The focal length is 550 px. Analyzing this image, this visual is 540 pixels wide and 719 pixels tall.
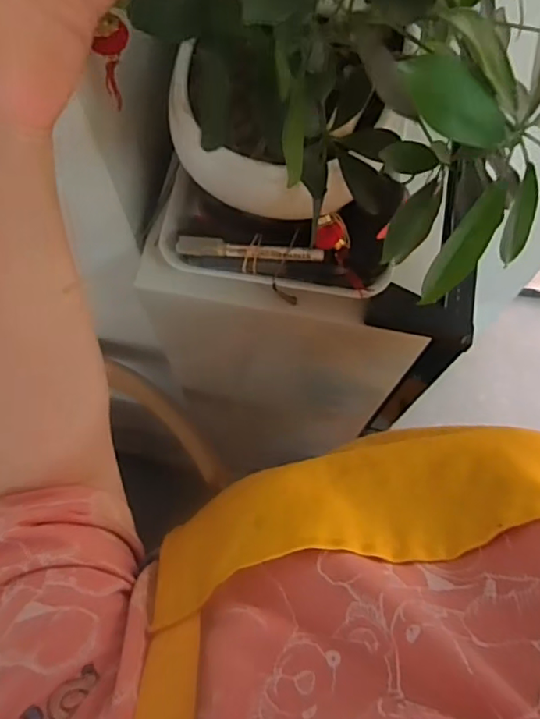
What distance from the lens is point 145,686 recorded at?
0.767ft

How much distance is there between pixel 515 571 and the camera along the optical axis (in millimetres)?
240

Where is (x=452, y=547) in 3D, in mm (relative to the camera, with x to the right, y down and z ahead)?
(87, 89, 262)

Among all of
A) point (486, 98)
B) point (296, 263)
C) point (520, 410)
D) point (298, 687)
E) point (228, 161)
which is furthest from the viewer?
point (520, 410)

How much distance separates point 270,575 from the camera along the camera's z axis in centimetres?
27.4

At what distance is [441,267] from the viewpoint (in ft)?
0.78

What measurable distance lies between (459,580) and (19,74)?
28.2 centimetres

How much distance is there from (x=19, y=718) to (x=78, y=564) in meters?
0.07

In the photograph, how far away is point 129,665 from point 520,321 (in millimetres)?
1634

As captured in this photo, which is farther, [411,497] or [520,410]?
[520,410]

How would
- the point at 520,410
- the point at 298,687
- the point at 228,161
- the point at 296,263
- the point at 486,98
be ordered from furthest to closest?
the point at 520,410 > the point at 296,263 > the point at 228,161 > the point at 298,687 > the point at 486,98

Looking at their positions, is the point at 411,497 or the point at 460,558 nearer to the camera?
the point at 460,558

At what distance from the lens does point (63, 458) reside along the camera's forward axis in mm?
307

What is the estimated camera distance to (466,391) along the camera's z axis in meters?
1.65

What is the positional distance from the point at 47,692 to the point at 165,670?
0.05 metres

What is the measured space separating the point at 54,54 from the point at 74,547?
231 mm

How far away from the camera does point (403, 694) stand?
0.21 m

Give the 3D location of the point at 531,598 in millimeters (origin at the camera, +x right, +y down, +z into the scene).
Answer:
(108, 99, 228)

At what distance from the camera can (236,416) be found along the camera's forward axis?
133.4cm

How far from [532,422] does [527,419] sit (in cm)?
1.4

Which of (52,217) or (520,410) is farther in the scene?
(520,410)

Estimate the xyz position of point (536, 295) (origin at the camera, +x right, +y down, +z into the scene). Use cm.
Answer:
(80.4, -19.2, 166.9)

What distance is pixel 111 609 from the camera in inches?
10.92
